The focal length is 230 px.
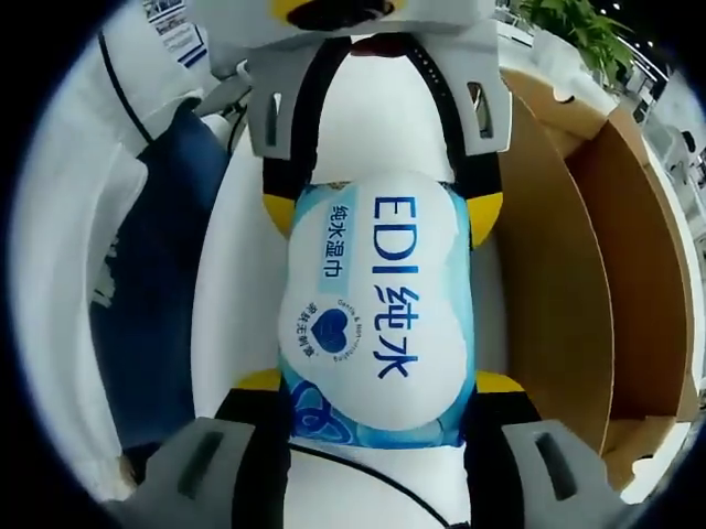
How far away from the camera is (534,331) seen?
10.3 cm

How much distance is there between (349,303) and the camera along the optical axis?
0.088 metres

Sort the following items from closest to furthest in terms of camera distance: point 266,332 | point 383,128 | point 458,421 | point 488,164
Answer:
1. point 458,421
2. point 488,164
3. point 266,332
4. point 383,128

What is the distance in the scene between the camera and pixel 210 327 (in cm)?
15.0

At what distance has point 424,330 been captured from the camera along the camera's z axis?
0.082 meters

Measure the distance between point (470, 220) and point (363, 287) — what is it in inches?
2.84

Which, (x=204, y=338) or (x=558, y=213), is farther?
(x=204, y=338)

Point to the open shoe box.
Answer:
(574,254)

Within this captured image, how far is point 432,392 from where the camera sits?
74 mm

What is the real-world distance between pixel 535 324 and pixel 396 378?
0.288 feet

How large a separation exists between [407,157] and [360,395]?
184 mm

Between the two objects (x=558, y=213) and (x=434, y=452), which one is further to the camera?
(x=434, y=452)

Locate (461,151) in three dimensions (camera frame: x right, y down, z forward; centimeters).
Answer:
(4.4, -5.5, 9.2)

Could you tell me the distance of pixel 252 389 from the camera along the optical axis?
0.078 metres

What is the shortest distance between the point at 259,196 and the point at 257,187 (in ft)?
0.040

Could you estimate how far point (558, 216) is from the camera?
0.081 m

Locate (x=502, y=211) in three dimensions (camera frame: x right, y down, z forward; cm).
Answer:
(9.5, -4.1, 14.2)

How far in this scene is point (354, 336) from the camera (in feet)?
0.274
